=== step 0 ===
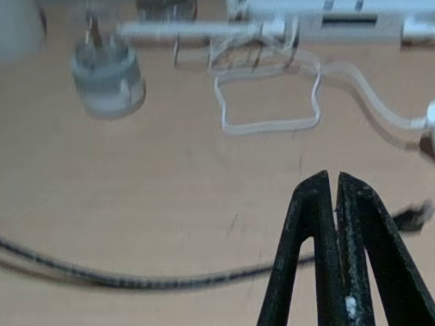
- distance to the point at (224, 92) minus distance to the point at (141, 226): 12.9 cm
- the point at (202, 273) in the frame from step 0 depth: 37.4 cm
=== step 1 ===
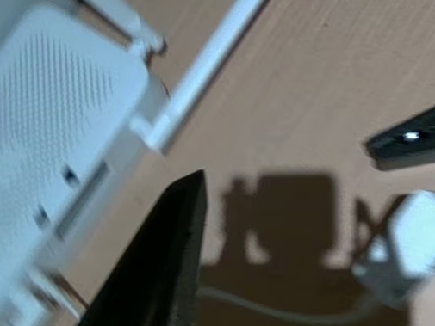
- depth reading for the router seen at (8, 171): 41.5 cm
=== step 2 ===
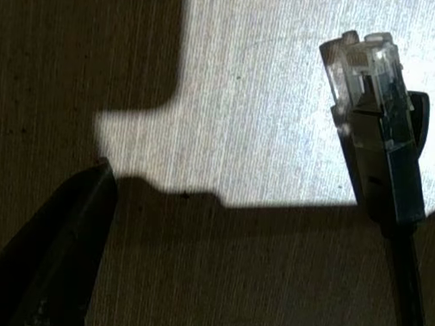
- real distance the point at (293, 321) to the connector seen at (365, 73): 6.3 cm
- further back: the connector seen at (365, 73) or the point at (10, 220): The point at (10, 220)
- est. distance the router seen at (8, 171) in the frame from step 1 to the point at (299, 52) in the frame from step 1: 22.0 cm
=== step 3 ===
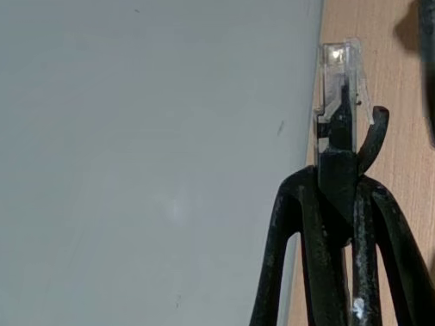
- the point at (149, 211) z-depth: 43.2 cm
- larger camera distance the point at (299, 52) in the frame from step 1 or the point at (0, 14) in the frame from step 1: The point at (0, 14) in the frame from step 1
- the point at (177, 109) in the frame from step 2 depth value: 12.6 cm
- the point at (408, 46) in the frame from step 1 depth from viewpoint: 34.5 cm
